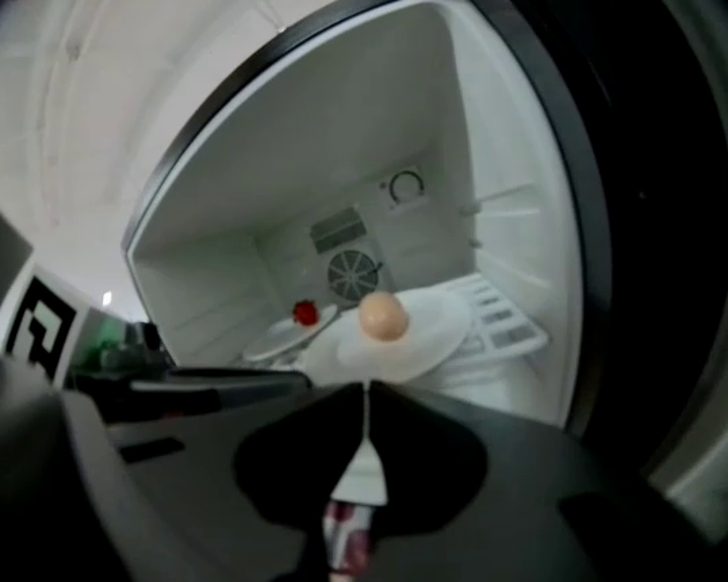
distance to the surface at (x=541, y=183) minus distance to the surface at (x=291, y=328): -239 mm.
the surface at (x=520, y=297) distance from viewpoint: 129 mm.
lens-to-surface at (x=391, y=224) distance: 277 mm.
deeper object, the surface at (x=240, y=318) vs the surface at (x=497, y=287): The surface at (x=240, y=318).
